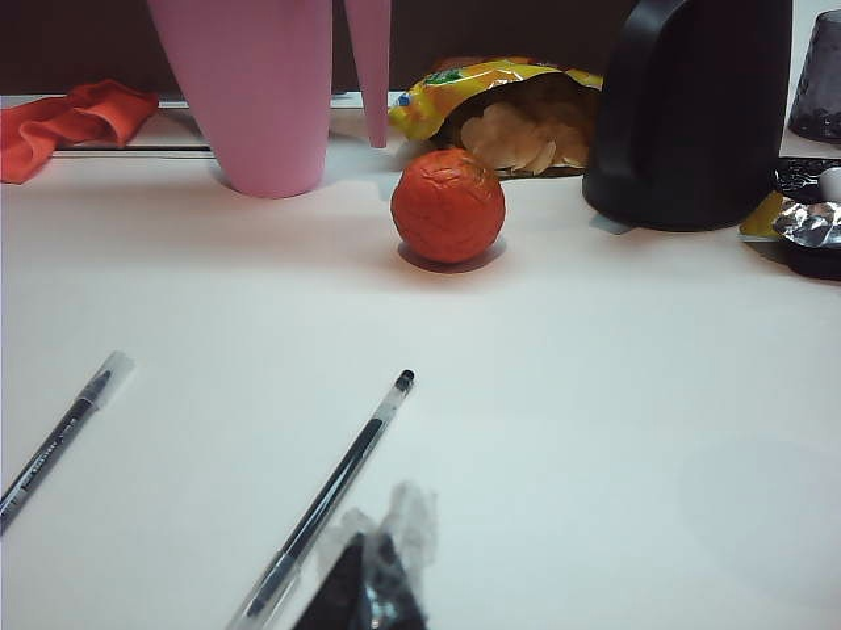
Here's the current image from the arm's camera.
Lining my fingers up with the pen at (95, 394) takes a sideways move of 6.5 in left.
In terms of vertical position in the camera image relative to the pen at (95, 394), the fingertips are further down.
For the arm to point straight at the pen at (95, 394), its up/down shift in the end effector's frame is 4.5 in down.
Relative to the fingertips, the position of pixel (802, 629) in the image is lower.
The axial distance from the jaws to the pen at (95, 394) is 6.9 in.
